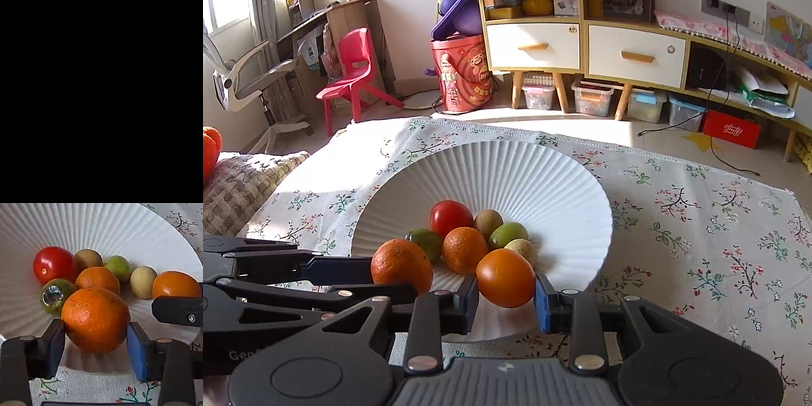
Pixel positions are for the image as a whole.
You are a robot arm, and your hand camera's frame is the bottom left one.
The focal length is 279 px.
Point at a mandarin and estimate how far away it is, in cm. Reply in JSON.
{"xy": [97, 279], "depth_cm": 20.8}
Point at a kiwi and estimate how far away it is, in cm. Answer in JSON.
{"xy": [88, 259], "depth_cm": 23.9}
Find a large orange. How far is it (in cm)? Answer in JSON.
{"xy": [95, 324], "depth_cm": 14.3}
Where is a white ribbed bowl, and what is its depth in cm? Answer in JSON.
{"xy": [14, 247], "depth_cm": 23.4}
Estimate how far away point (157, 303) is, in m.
0.18
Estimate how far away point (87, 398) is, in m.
0.18
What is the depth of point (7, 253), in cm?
22.4
